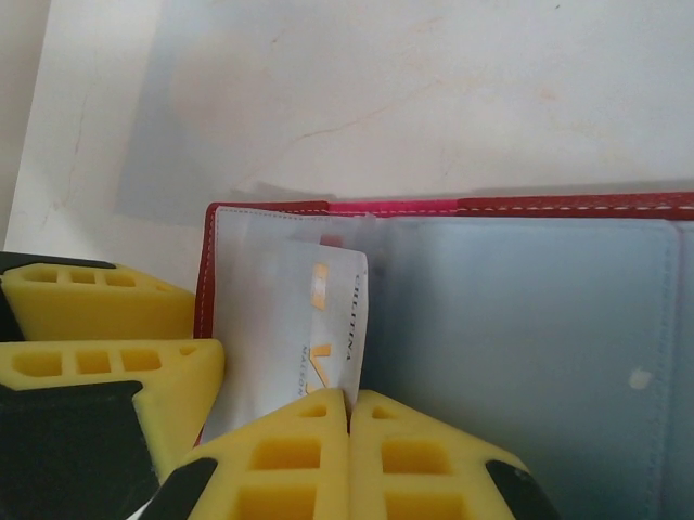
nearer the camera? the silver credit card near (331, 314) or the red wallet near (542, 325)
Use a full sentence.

Of the two, the silver credit card near (331, 314) and the red wallet near (542, 325), the one nearest the camera is the red wallet.

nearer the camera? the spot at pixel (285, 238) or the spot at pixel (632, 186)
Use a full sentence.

Of the two, the spot at pixel (285, 238) and the spot at pixel (632, 186), the one nearest the camera is the spot at pixel (632, 186).

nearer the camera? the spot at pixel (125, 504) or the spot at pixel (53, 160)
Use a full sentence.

Of the two, the spot at pixel (125, 504) and the spot at pixel (53, 160), the one nearest the camera is the spot at pixel (125, 504).

